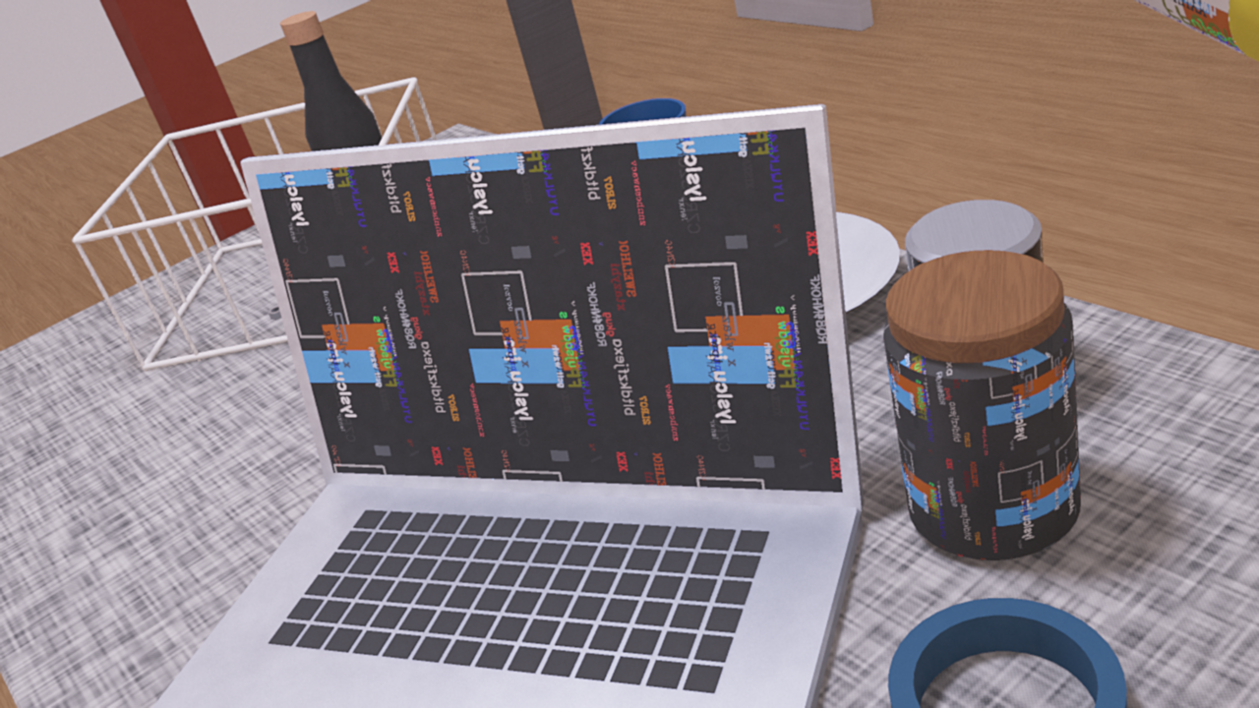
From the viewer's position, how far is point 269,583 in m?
0.71

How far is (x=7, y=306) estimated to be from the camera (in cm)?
315.3

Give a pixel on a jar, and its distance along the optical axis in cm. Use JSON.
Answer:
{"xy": [985, 402], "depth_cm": 54.2}

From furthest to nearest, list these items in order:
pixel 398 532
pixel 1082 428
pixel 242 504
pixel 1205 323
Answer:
pixel 1205 323, pixel 242 504, pixel 398 532, pixel 1082 428

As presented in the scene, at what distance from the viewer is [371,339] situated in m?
0.72

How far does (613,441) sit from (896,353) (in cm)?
18.8

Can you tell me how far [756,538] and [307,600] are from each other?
262 mm

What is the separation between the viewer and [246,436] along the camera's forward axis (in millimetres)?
881

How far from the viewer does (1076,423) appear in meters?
0.58

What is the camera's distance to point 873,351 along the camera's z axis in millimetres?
781

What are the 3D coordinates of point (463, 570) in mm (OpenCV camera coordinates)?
(-94, 123, 674)

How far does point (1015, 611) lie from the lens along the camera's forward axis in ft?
1.77

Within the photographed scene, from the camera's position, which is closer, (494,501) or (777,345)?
(777,345)

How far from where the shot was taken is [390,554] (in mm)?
703

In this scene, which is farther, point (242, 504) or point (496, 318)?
point (242, 504)

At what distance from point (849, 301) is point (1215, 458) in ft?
0.88

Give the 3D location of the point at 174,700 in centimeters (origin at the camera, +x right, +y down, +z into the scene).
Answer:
(-24.6, 18.7, 64.0)

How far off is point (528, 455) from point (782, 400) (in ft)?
0.54
